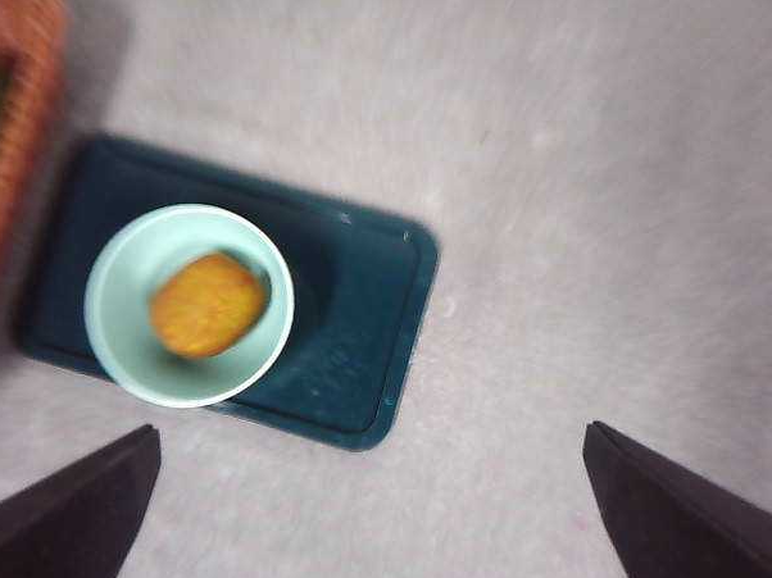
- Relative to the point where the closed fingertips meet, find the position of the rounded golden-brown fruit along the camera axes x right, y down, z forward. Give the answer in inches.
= -3.9, -1.2, 9.1
